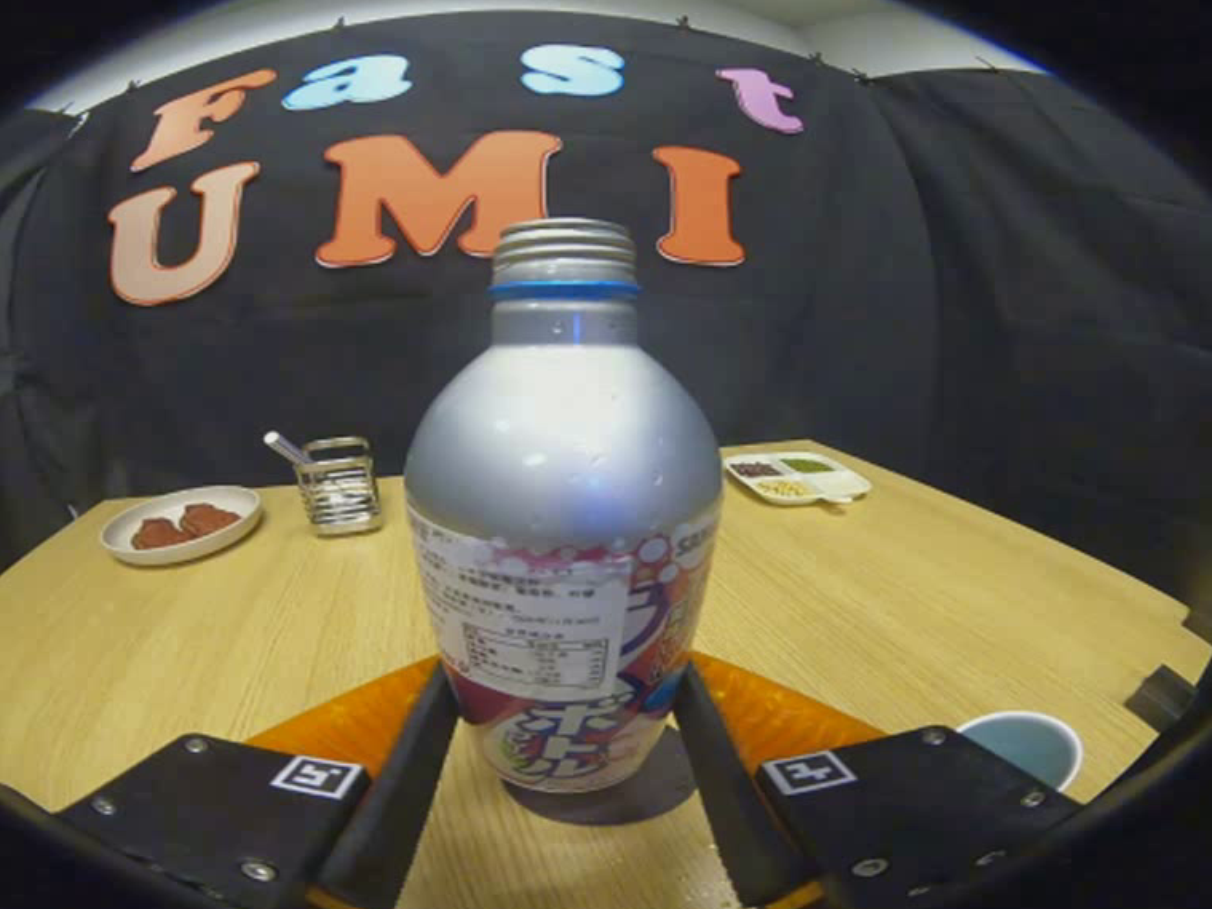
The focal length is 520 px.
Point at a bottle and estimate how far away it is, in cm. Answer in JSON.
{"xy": [567, 449], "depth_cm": 8.4}
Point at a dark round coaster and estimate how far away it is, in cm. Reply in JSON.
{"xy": [617, 809], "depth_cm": 18.2}
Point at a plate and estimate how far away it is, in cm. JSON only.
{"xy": [233, 497], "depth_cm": 56.1}
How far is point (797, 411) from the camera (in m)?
0.770
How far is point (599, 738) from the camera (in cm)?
11.2
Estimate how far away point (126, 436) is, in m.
0.613
